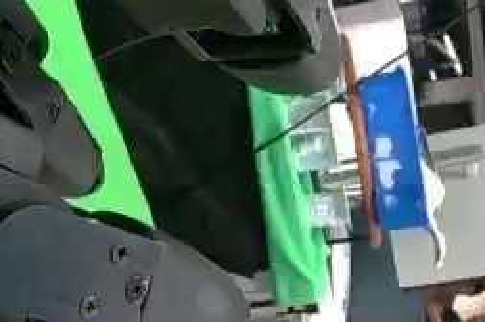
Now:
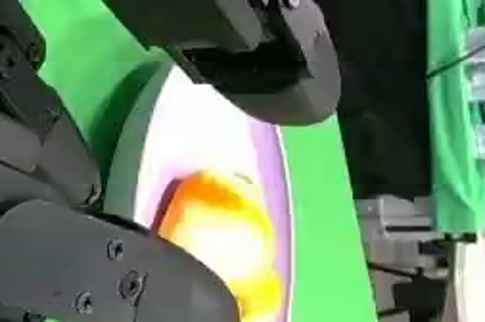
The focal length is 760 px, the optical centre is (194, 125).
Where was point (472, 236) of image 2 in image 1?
[314, 307]
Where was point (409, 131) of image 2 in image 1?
[242, 206]
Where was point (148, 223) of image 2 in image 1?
out of view
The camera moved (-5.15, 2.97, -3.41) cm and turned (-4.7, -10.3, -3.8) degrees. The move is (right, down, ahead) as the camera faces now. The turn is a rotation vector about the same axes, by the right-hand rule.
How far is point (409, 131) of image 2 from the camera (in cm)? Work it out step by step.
In image 1: (242, 206)
Lens distortion: small
Without the rotation = (242, 206) rotated by (4.7, 10.3, 3.8) degrees = (378, 152)
Shift in x = 378 - 409 = -31 px
Pixels from centre = 378 - 194 = 184 px
Depth = (focal length * move right - pixels from centre * move ahead) / shift = (760 * (-5.15) - 184 * (-3.41)) / (-31) = (-3914 - (-627.44)) / (-31) = -3286.56 / (-31) = 106.0 cm
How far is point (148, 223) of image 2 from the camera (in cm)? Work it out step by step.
In image 1: out of view, so can't triangulate
Depth ~ 31.6 cm
